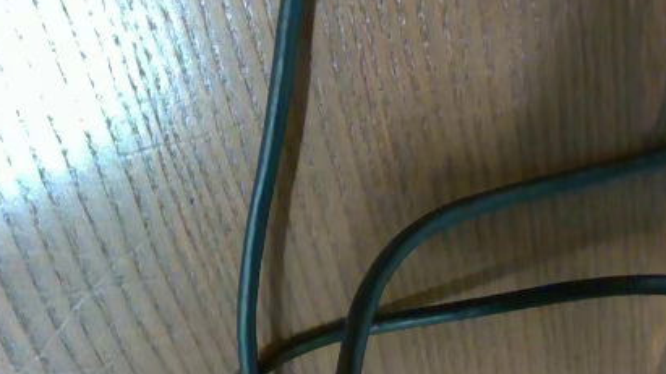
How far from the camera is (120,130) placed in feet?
0.390

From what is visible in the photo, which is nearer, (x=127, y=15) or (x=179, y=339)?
(x=127, y=15)

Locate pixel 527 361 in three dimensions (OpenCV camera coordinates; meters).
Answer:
(0.055, 0.049, 0.144)

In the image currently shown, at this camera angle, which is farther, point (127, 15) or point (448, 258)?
point (448, 258)

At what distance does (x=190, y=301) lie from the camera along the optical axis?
0.133 meters

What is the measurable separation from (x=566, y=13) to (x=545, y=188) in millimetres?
40

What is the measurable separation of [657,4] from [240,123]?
0.095 meters

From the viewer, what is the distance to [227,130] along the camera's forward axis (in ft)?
0.393

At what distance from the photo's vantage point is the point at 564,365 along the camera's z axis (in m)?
0.145

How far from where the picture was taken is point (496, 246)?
13.2cm

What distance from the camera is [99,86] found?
0.116m

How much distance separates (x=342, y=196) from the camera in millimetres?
126

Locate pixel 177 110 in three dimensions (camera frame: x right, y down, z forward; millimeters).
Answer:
(-34, -17, 118)

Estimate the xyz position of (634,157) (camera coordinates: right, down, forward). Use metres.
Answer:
(0.073, -0.007, 0.126)

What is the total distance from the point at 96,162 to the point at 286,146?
0.043m

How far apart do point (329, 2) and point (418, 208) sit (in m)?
0.051

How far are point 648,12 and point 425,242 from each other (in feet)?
0.234

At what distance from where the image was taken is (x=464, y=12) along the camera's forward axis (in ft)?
0.375

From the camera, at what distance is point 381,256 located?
0.130 m

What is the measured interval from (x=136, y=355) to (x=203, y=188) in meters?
0.051
